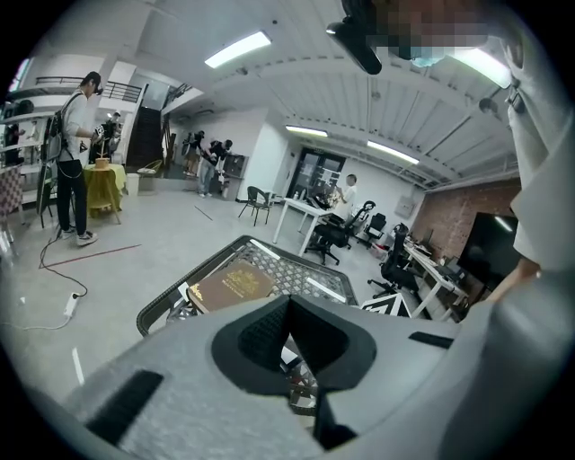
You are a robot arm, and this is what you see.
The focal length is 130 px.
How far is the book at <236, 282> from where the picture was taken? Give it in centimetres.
approximately 35.4 cm
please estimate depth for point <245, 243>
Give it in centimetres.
approximately 66.7 cm
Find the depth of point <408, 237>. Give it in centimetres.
approximately 265.2 cm
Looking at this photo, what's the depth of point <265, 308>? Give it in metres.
approximately 0.081 m
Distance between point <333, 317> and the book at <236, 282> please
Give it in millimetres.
approximately 346 mm
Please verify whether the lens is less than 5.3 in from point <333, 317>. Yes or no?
yes
